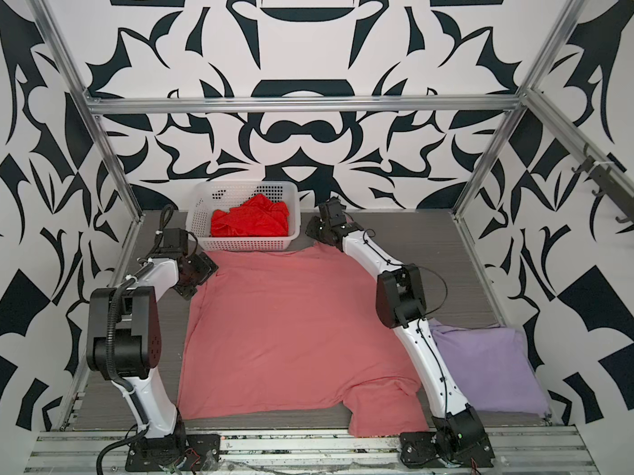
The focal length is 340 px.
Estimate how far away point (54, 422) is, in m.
0.829
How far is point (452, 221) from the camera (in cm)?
123.8
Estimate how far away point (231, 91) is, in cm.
94.5
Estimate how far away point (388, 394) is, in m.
0.829
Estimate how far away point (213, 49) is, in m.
0.859
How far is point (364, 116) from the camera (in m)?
1.007
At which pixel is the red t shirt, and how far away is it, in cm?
(259, 215), 114.3 cm
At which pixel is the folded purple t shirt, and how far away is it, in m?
(492, 364), 0.861 m
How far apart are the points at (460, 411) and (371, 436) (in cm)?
21.6
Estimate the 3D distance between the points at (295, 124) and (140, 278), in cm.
67.6
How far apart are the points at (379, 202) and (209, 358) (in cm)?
78.7
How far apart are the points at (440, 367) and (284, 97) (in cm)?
78.1
